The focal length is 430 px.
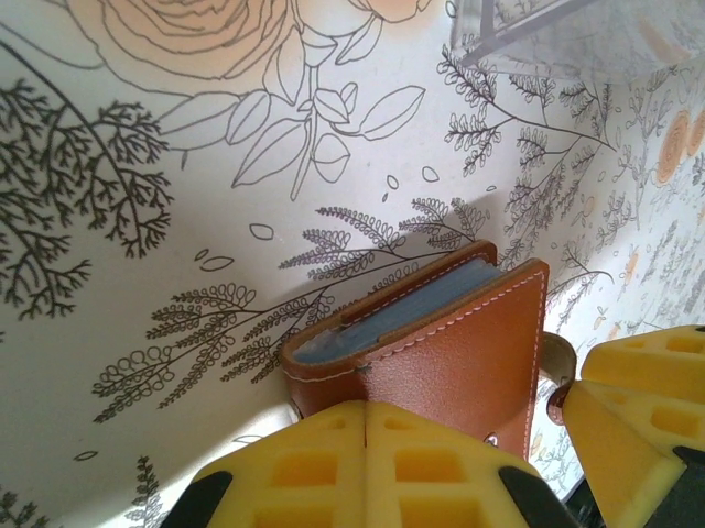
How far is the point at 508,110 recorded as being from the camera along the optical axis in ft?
0.399

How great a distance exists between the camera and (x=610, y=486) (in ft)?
0.377

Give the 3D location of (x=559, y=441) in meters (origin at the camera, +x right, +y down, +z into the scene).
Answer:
(0.126, 0.110, 0.265)

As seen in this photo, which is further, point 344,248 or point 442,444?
point 344,248

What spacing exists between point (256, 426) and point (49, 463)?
3.9 cm

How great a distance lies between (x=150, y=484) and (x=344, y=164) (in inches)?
2.94

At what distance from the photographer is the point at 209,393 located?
8.6 cm

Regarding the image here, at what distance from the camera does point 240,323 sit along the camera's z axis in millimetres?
85

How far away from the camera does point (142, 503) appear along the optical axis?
83mm

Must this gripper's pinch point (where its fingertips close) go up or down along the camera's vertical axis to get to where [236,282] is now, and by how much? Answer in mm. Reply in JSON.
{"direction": "up", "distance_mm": 31}

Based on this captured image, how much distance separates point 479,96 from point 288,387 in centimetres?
8.8

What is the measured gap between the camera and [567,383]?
13.8 centimetres

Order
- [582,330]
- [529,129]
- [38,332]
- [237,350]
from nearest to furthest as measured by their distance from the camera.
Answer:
[38,332], [237,350], [529,129], [582,330]

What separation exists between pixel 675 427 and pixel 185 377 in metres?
0.122

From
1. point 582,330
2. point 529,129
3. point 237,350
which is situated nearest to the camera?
point 237,350

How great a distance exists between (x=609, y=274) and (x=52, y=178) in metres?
0.244

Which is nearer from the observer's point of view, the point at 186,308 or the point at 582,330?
the point at 186,308

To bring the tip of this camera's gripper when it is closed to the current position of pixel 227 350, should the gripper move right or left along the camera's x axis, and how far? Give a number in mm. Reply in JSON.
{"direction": "left", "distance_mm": 27}

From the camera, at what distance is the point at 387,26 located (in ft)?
0.282

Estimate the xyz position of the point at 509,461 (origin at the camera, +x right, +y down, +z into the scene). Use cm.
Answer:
(2.3, 3.0, 6.5)

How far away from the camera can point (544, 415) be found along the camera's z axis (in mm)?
229

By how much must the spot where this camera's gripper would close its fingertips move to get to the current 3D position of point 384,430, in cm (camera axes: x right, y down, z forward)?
(0.3, -0.5, -1.8)

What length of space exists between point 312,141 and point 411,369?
0.053 metres

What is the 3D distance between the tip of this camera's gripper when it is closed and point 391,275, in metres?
0.037

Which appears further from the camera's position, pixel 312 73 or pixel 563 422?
pixel 563 422

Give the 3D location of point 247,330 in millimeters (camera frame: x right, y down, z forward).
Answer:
(-22, 13, 87)

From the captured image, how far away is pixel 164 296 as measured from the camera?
0.241 feet
